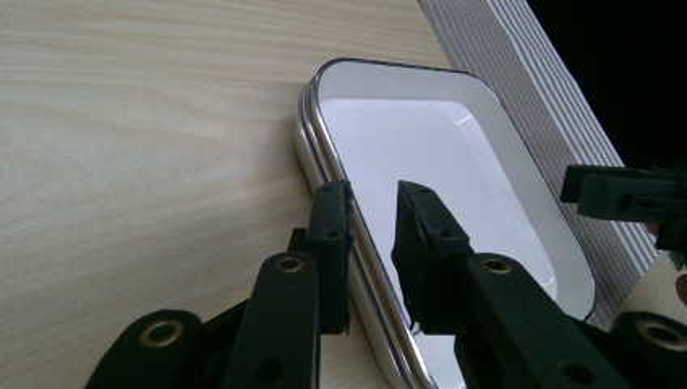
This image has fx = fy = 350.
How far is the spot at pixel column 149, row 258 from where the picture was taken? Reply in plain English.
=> The spot at pixel column 149, row 258 has a depth from the camera of 10.9 cm.
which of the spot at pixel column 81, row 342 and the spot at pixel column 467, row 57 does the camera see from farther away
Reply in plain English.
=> Between the spot at pixel column 81, row 342 and the spot at pixel column 467, row 57, the one lying at greater depth is the spot at pixel column 467, row 57.
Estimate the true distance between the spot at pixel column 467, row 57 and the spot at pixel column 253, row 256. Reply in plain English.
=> The vector from the spot at pixel column 467, row 57 to the spot at pixel column 253, row 256 has a length of 26.7 cm.
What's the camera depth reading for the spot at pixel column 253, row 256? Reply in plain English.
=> Seen from the camera, the spot at pixel column 253, row 256 lies at a depth of 12.8 cm.
